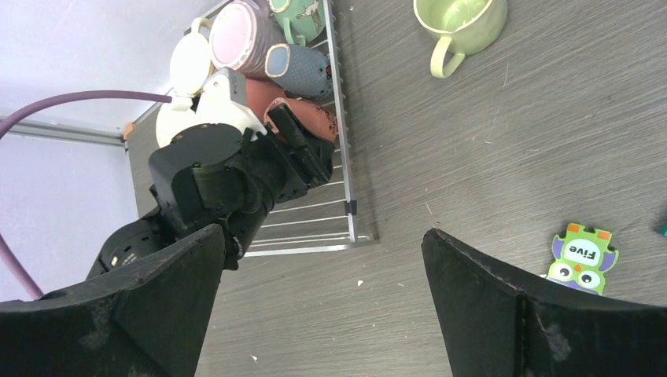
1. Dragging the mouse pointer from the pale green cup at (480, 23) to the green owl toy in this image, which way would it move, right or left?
right
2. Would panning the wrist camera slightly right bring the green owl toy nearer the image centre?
yes
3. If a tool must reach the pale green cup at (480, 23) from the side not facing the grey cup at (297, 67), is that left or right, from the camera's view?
right
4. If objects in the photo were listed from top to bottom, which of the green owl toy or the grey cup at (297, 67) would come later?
the green owl toy
